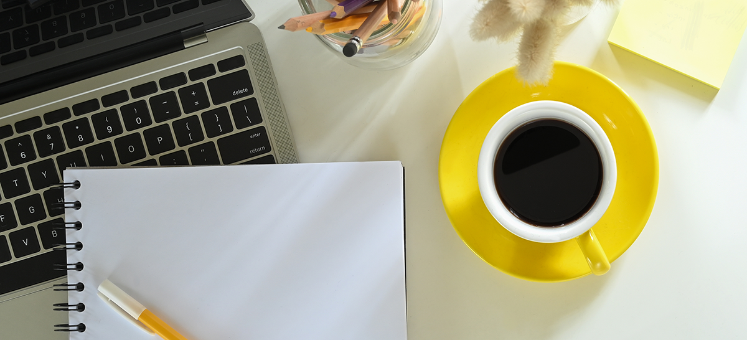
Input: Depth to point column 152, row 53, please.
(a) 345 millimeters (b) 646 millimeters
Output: (a)
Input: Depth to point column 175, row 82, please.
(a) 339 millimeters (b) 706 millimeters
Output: (a)
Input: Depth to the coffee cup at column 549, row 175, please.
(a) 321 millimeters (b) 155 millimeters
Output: (a)
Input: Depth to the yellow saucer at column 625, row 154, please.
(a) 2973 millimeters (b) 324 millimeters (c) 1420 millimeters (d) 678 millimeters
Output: (b)
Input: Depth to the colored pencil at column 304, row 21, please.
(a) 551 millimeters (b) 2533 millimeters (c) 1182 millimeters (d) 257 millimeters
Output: (d)
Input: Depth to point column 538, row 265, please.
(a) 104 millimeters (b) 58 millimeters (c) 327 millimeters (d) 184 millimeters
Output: (c)
